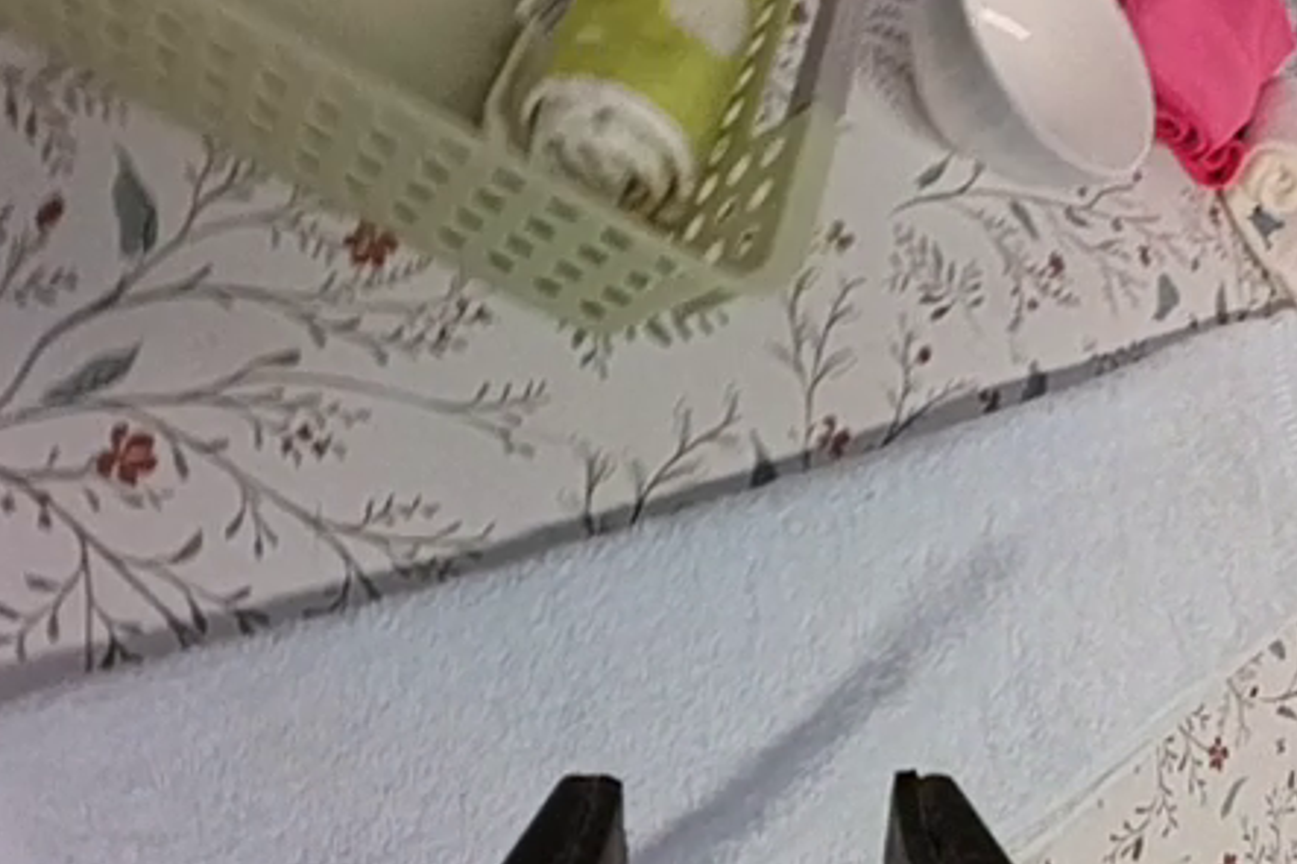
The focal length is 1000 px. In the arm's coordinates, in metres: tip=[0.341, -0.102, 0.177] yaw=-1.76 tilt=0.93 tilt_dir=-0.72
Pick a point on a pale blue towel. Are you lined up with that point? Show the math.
Pale blue towel: pixel (794, 651)
Going straight down, the gripper lands at: (370, 689)
Error right in the picture ≈ 0.135 m
Error up in the picture ≈ 0.013 m
Picture right, in the arm's axes = (cos(yaw), sin(yaw)) = (cos(-1.76), sin(-1.76)) = (-0.188, -0.982)
Picture up, in the arm's axes = (-sin(yaw), cos(yaw)) = (0.982, -0.188)
Move = error right × picture right + error up × picture up = 0.135 × (-0.188, -0.982) + 0.013 × (0.982, -0.188) = (-0.013, -0.135) m
New position = tip + move = (0.341, -0.102) + (-0.013, -0.135) = (0.328, -0.237) m
Length of the move = √((-0.013)² + (-0.135)²) = 0.136 m
Lined up (within 0.02 m)? 0.136 ≥ 0.02, so no
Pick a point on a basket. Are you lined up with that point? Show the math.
Basket: pixel (267, 121)
Going straight down, the gripper lands at: (370, 689)
Error right in the picture ≈ -0.048 m
Error up in the picture ≈ 0.134 m
Picture right, in the arm's axes = (cos(yaw), sin(yaw)) = (cos(-1.76), sin(-1.76)) = (-0.188, -0.982)
Picture up, in the arm's axes = (-sin(yaw), cos(yaw)) = (0.982, -0.188)
Move = error right × picture right + error up × picture up = -0.048 × (-0.188, -0.982) + 0.134 × (0.982, -0.188) = (0.141, 0.022) m
New position = tip + move = (0.341, -0.102) + (0.141, 0.022) = (0.482, -0.080) m
Length of the move = √(0.141² + 0.022²) = 0.143 m
Lined up (within 0.02 m)? 0.143 ≥ 0.02, so no
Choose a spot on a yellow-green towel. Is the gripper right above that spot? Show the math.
Yellow-green towel: pixel (654, 19)
Going straight down, the gripper lands at: (370, 689)
Error right in the picture ≈ 0.051 m
Error up in the picture ≈ 0.189 m
Picture right, in the arm's axes = (cos(yaw), sin(yaw)) = (cos(-1.76), sin(-1.76)) = (-0.188, -0.982)
Picture up, in the arm's axes = (-sin(yaw), cos(yaw)) = (0.982, -0.188)
Move = error right × picture right + error up × picture up = 0.051 × (-0.188, -0.982) + 0.189 × (0.982, -0.188) = (0.176, -0.086) m
New position = tip + move = (0.341, -0.102) + (0.176, -0.086) = (0.517, -0.188) m
Length of the move = √(0.176² + (-0.086)²) = 0.196 m
Lined up (within 0.02 m)? 0.196 ≥ 0.02, so no
